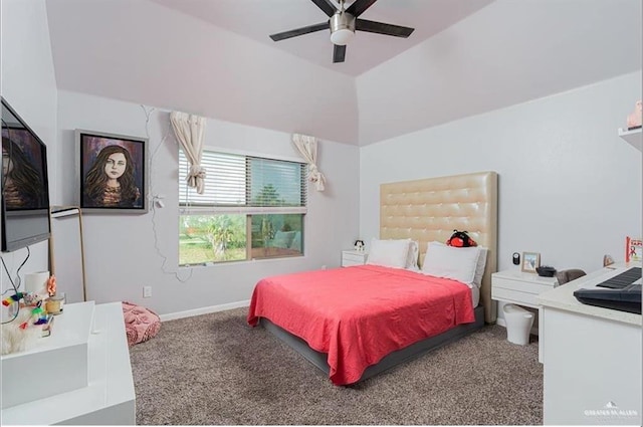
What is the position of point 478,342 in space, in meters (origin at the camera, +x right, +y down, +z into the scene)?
(1.50, 1.23, 2.87)

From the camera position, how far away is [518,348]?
2723 millimetres

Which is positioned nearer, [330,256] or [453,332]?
[453,332]

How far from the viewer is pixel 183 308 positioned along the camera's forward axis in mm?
3572

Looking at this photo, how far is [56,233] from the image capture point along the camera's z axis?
2928 millimetres

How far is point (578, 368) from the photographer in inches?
44.3

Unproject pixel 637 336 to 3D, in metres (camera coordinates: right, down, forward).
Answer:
(1.06, 0.41, 1.01)

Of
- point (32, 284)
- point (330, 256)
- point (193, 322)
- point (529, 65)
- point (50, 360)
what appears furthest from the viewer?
point (330, 256)

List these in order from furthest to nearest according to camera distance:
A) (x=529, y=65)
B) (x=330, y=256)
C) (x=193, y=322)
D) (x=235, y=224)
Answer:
(x=330, y=256), (x=235, y=224), (x=193, y=322), (x=529, y=65)

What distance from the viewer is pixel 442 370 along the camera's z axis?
7.68ft

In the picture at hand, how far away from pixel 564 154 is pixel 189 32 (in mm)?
3825

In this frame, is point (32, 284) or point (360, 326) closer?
point (32, 284)

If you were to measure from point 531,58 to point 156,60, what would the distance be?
12.0ft

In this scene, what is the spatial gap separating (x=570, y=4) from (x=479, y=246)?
2260 millimetres

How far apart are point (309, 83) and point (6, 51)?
9.45 feet

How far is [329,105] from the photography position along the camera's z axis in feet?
14.0

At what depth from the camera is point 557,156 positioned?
2963 millimetres

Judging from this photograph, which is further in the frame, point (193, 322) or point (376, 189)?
point (376, 189)

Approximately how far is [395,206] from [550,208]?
1.85 meters

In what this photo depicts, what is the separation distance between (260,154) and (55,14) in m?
2.29

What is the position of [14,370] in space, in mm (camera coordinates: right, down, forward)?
(-1025, 524, 1004)

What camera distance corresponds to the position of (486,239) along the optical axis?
11.0 ft

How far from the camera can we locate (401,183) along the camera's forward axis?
432 centimetres
